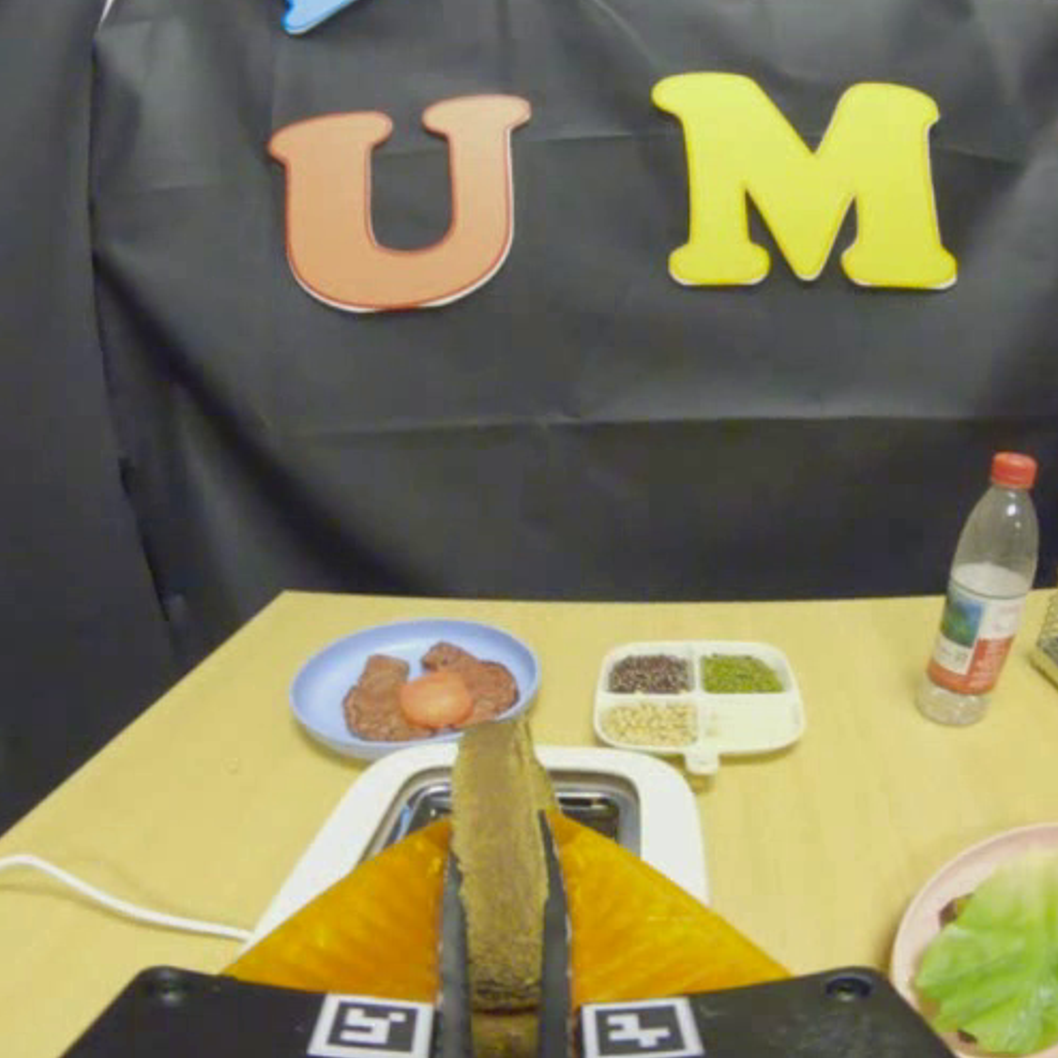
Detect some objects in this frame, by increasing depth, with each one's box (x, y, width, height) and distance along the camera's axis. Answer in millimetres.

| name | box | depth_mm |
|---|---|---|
| plastic bottle | [917, 452, 124, 274] | 417 |
| white divided tray | [593, 640, 212, 135] | 497 |
| blue plate | [289, 619, 251, 143] | 553 |
| yellow letter m | [653, 73, 304, 216] | 651 |

